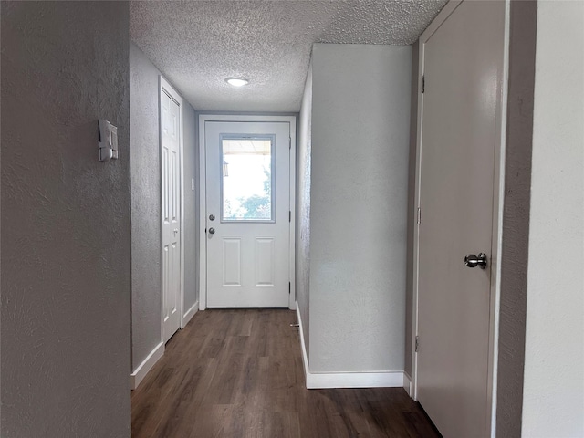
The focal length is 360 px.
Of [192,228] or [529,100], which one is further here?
[192,228]

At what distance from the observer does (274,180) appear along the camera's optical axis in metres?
3.63

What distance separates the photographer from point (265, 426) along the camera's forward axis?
171cm

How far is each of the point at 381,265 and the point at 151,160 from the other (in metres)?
1.61

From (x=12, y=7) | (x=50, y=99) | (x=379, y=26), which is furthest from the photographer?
(x=379, y=26)

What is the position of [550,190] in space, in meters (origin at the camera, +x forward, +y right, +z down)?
(1.03, 0.75, -0.08)

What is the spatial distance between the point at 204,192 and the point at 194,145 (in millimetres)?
484

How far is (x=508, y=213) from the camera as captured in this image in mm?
1132

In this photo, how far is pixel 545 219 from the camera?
1.03 meters

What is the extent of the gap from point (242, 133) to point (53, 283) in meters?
2.99

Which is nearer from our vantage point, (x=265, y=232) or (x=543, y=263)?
(x=543, y=263)

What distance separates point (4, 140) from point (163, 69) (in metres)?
2.07

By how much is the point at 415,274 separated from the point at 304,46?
4.72ft

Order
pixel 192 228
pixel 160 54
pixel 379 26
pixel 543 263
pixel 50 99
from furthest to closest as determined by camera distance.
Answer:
1. pixel 192 228
2. pixel 160 54
3. pixel 379 26
4. pixel 543 263
5. pixel 50 99

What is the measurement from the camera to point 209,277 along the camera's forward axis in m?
3.68

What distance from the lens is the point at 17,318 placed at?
68 centimetres

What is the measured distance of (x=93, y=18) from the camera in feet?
3.20

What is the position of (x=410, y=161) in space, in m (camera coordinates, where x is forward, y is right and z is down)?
(2.05, 0.68, -0.33)

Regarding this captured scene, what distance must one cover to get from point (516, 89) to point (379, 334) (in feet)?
4.84

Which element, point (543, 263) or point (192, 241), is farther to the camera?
point (192, 241)

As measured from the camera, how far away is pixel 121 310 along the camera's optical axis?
1181 millimetres

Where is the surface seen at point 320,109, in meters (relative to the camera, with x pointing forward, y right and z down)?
(2.03, 0.16, -0.62)

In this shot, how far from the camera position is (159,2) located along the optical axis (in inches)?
64.5
